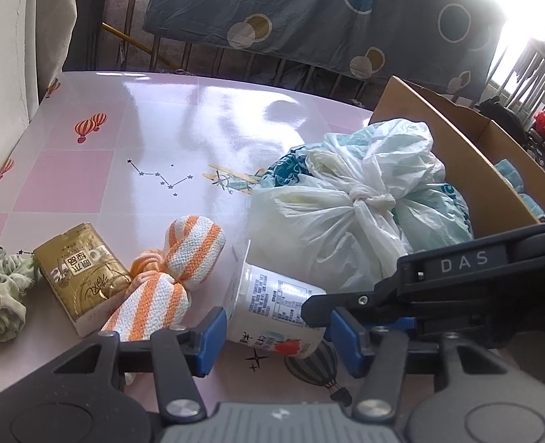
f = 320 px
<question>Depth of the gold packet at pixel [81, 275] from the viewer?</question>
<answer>That's 18.9 cm.</answer>
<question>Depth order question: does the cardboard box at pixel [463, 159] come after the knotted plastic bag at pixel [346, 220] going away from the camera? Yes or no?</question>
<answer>yes</answer>
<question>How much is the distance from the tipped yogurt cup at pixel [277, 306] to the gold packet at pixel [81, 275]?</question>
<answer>Somewhere around 13.3 cm.</answer>
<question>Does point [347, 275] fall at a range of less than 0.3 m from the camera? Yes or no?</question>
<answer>yes</answer>
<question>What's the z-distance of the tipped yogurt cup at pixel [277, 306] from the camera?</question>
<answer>Close to 17.5 cm.</answer>
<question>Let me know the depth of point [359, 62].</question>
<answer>Its depth is about 139.6 cm.</answer>
